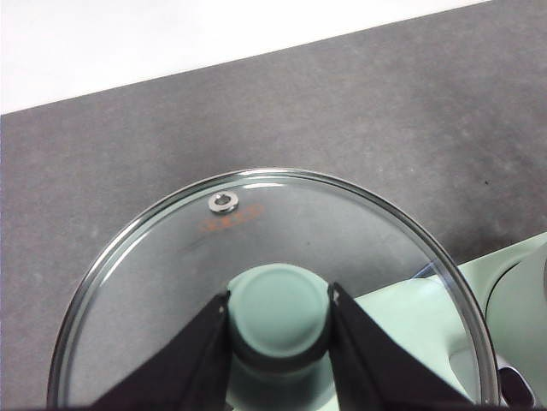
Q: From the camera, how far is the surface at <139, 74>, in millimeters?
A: About 500 millimeters.
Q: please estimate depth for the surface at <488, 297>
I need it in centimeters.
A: About 32.7 centimeters.
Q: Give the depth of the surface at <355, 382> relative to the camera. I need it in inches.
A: About 3.5 inches.
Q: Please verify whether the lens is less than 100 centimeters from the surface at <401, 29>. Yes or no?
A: Yes.
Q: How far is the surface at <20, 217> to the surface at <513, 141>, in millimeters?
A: About 572 millimeters.
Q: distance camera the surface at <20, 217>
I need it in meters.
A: About 0.409 meters.
